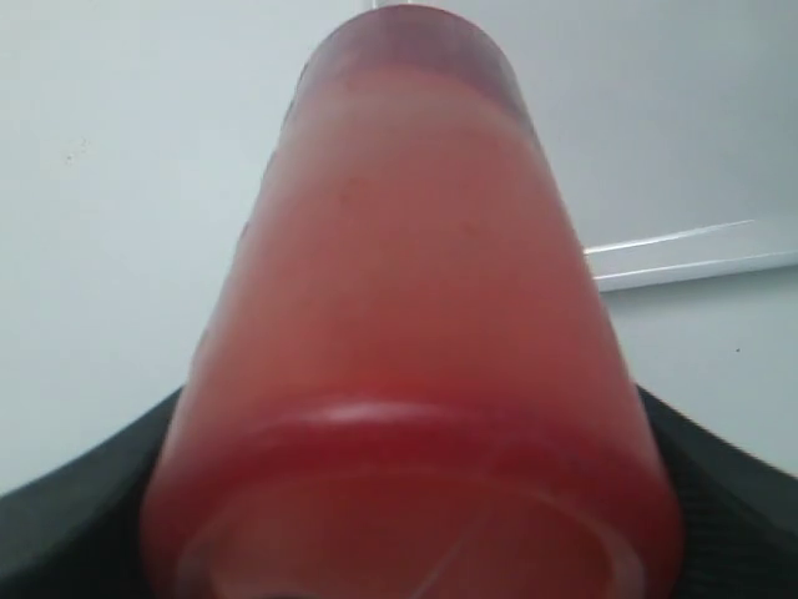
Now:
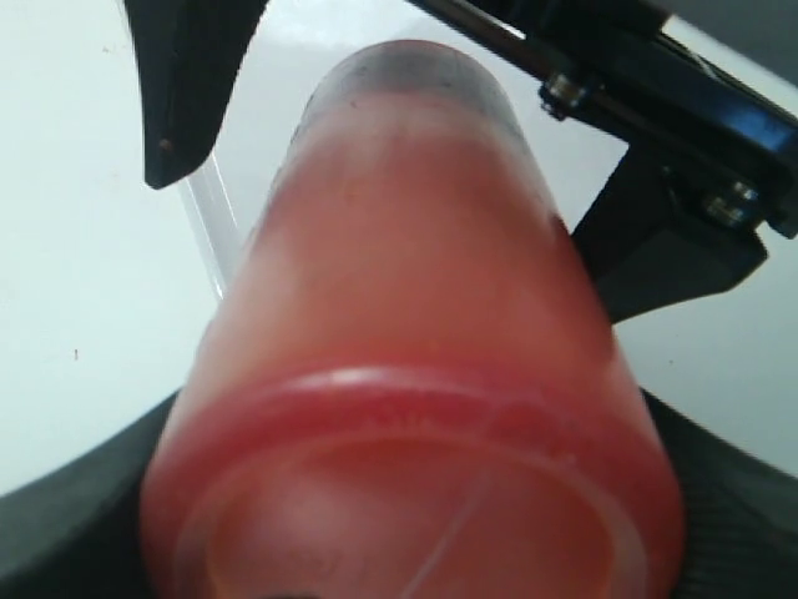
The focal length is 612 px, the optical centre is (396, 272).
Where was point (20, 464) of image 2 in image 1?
[186, 320]
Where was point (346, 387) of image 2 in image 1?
moved
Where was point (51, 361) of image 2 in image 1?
[227, 229]
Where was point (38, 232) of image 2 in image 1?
[230, 103]
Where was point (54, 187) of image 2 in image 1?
[251, 60]
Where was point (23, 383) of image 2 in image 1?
[198, 246]
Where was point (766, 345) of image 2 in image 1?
out of view
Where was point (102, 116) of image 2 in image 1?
out of view
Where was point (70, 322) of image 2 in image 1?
[248, 196]
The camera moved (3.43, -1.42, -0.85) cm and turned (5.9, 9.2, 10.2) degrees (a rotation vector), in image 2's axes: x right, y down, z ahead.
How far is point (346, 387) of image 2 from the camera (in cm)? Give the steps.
Match in image 1: it moved, so can't triangulate
Depth ≈ 5.7 cm
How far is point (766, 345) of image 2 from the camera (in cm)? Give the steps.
Match in image 1: out of view, so can't triangulate
Depth ≈ 25.6 cm
